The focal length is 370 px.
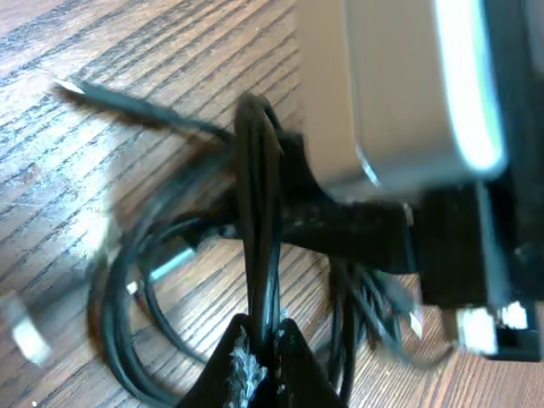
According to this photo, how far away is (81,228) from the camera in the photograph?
0.130 metres

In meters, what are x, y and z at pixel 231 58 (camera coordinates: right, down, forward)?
(-0.019, -0.068, 0.173)

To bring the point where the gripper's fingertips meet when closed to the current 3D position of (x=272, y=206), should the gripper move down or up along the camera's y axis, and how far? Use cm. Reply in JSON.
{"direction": "up", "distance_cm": 3.3}

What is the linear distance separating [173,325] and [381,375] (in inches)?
5.16

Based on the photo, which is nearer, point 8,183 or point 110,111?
point 8,183

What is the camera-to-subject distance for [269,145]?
93 millimetres

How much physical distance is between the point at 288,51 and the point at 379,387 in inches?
7.57

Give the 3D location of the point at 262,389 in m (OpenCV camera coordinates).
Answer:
(-0.002, 0.039, 0.077)

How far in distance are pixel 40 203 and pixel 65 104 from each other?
0.036 meters

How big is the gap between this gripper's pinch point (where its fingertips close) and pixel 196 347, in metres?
0.067

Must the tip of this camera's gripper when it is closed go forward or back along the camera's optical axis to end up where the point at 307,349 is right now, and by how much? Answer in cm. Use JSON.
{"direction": "back", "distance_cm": 2.1}

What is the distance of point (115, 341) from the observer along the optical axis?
0.432ft

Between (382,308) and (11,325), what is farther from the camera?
(382,308)

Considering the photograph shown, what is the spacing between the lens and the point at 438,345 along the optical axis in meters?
0.244

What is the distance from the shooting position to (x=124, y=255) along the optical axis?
13.7 cm

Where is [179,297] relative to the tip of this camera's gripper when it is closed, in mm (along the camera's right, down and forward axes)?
(-36, 4, 53)

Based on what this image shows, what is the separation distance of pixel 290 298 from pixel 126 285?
78 mm

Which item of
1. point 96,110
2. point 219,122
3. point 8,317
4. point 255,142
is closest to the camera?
point 255,142

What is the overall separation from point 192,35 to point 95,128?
0.200 ft

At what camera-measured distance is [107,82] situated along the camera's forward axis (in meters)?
0.140

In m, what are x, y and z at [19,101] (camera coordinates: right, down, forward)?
(-0.085, -0.035, 0.123)

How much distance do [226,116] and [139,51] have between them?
4.4cm

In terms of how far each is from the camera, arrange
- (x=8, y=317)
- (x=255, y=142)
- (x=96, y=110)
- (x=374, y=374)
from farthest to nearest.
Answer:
(x=374, y=374) → (x=96, y=110) → (x=8, y=317) → (x=255, y=142)

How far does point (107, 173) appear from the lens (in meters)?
0.137

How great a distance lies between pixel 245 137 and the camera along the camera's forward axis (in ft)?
0.311

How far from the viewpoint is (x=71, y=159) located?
130 mm

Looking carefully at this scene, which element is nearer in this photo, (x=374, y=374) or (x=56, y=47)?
(x=56, y=47)
